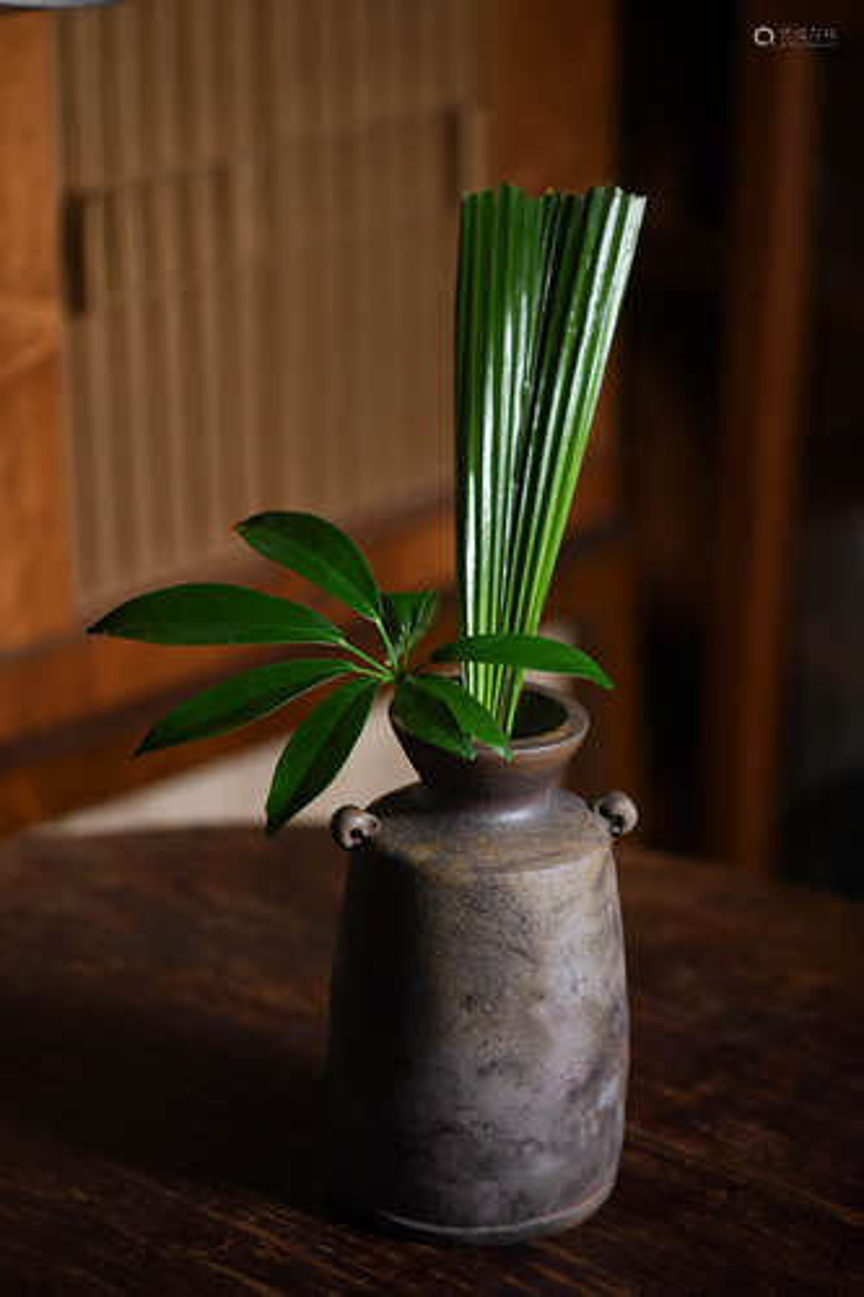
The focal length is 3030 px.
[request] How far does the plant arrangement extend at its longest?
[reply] ~282 millimetres
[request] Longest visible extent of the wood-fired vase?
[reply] ~213 millimetres
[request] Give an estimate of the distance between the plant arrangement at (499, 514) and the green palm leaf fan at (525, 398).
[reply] ~47 millimetres
